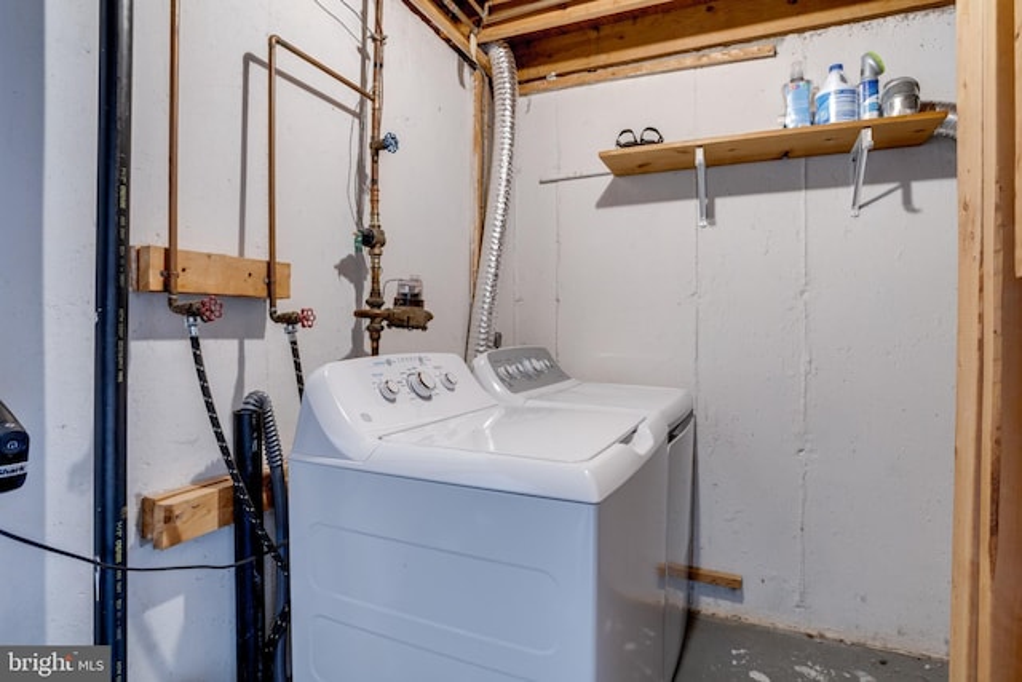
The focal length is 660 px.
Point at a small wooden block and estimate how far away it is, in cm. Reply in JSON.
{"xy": [208, 273], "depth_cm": 148.5}
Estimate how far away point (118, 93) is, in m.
1.292
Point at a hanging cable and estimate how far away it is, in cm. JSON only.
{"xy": [224, 449], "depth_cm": 146.6}
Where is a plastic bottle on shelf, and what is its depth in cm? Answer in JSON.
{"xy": [869, 85], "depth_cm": 214.1}
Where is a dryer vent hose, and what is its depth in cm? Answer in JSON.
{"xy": [494, 197], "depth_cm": 258.3}
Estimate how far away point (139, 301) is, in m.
1.396
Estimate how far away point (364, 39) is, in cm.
203.4
